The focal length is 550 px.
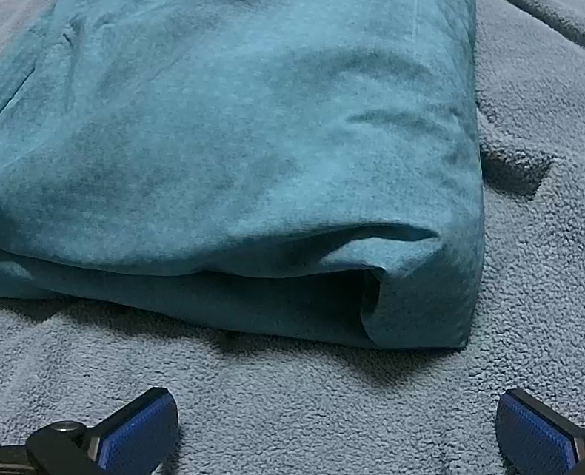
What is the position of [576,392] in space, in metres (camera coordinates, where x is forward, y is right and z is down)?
(0.149, 0.087, 0.047)

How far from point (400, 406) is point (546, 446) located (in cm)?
7.1

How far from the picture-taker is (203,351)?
19.2 centimetres

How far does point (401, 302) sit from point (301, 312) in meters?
0.038

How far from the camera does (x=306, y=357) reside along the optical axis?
182mm

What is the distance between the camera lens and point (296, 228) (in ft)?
0.502

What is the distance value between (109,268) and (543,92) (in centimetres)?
20.6

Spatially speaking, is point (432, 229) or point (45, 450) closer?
point (45, 450)

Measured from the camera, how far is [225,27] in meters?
0.204

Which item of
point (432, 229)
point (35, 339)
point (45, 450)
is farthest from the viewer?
point (35, 339)

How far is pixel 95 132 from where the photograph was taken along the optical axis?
18.5 cm

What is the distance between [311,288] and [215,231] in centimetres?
3.9

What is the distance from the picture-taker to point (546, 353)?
16.2 centimetres

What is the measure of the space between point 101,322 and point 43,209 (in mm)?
51

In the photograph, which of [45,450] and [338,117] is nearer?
[45,450]

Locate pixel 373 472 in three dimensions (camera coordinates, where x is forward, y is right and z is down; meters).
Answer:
(0.149, 0.023, 0.068)

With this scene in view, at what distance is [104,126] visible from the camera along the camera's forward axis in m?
0.185

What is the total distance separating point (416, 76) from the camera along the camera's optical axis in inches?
6.98

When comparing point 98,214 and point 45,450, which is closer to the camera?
point 45,450

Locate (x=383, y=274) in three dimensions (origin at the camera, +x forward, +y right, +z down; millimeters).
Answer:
(149, 25, 10)

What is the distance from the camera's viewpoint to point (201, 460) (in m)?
0.163

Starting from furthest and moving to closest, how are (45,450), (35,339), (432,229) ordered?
1. (35,339)
2. (432,229)
3. (45,450)
